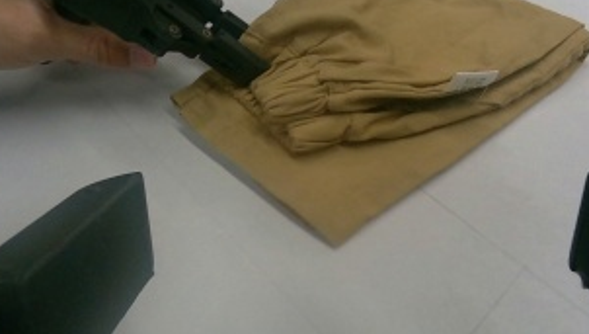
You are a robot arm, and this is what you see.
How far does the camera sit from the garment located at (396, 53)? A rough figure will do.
0.26 meters
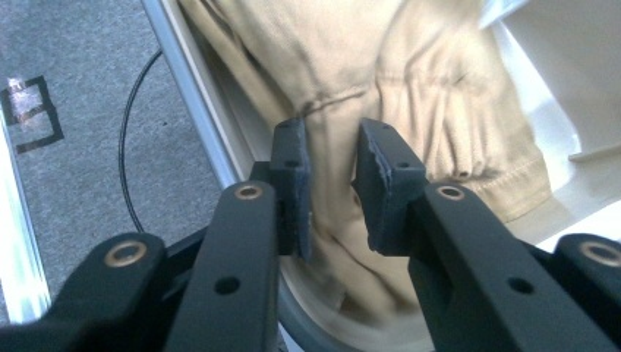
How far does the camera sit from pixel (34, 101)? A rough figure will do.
0.88 meters
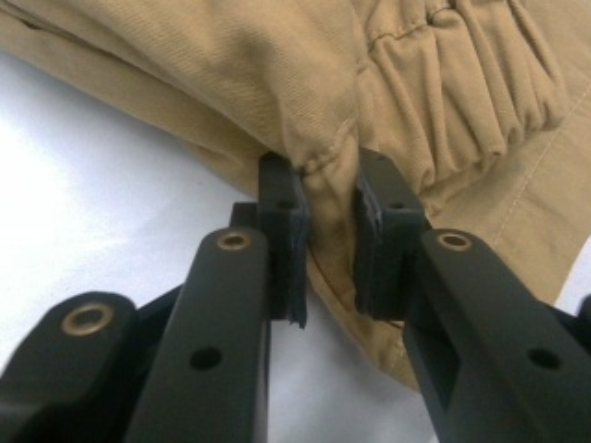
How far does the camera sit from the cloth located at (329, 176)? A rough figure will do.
0.07 meters
